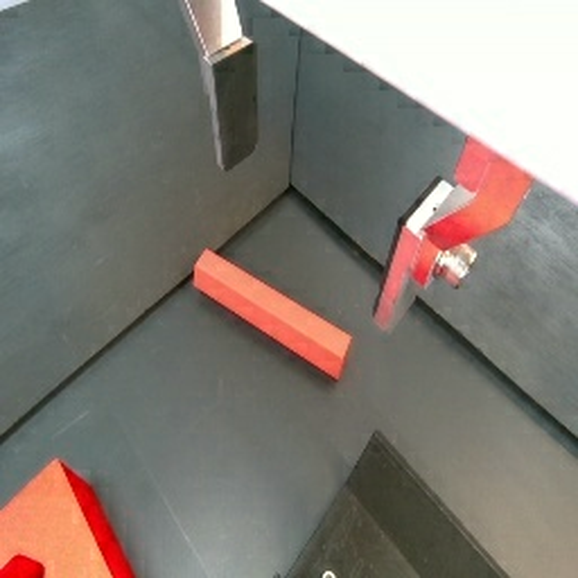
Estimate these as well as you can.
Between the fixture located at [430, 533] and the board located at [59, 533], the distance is 9.1 in.
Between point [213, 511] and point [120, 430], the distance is 3.7 in.
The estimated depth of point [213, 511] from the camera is 10.2 in.
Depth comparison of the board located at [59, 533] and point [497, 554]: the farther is point [497, 554].
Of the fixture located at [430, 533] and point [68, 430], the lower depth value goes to the fixture located at [430, 533].
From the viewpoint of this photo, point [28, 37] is 10.8 in away.
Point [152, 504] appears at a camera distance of 10.3 in.
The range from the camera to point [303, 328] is 11.6 in.
